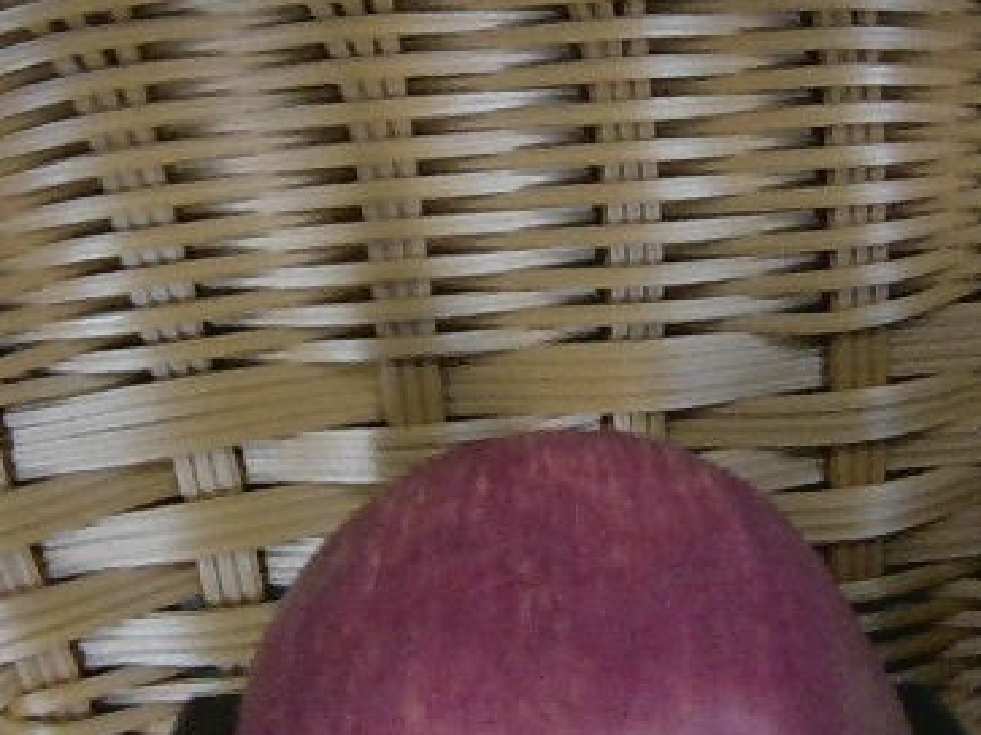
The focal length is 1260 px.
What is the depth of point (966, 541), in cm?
19.7
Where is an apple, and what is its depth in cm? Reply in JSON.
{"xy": [571, 693], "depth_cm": 11.7}
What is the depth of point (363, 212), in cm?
17.7
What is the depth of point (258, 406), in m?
0.180
